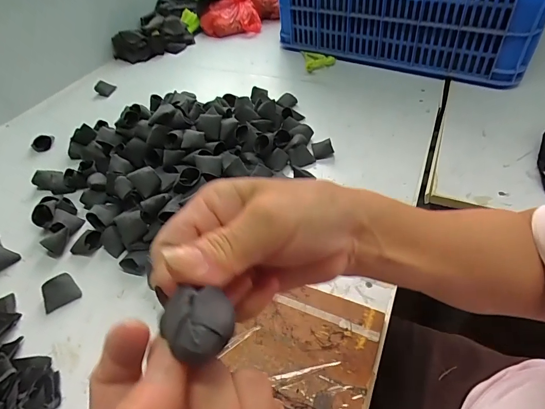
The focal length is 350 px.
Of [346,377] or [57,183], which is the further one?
[57,183]

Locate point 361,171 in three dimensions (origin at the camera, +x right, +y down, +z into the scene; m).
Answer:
(0.147, -0.054, 0.583)

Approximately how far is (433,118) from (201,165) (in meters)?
0.466

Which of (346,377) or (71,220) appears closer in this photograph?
(346,377)

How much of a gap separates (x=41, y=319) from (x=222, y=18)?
2.975 feet

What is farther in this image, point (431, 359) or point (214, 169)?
point (214, 169)

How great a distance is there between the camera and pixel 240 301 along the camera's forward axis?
18.0cm

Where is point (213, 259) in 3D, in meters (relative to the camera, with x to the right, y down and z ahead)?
(-0.025, 0.023, 0.149)

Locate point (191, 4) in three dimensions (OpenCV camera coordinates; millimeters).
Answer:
(-244, -603, 1060)

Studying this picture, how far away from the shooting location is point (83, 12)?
1.089 metres

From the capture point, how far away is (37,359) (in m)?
0.392

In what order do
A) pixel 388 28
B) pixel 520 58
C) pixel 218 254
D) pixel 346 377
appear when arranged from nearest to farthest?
pixel 218 254
pixel 346 377
pixel 520 58
pixel 388 28

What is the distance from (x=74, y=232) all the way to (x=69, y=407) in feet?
0.808

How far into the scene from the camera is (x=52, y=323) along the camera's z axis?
429 millimetres

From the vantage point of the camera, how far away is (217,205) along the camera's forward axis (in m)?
0.168

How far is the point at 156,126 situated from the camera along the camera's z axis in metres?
0.557

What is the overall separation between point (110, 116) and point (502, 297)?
793 millimetres

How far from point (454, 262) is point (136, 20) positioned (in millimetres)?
1207

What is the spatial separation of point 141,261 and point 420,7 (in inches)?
27.47

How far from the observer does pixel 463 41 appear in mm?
690

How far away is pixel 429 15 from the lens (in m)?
0.693

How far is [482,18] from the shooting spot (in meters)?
0.650

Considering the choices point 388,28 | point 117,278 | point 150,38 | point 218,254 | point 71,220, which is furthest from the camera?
point 150,38
